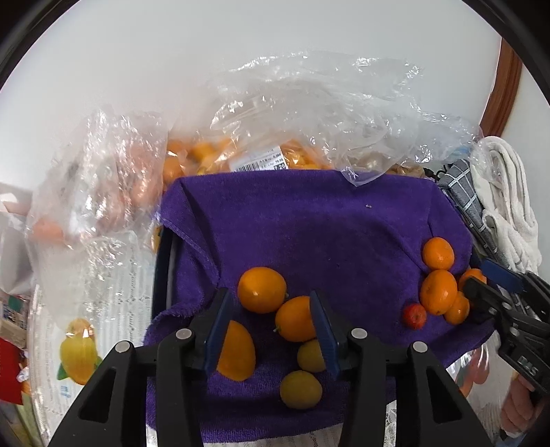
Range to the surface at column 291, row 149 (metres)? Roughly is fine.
0.22m.

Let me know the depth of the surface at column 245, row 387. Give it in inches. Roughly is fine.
4in.

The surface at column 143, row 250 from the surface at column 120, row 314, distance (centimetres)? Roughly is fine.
7cm.

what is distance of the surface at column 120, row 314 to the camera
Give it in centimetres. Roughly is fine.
13cm.

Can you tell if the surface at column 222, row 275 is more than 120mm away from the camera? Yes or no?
Yes.

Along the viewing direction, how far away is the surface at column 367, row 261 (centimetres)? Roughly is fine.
18cm.

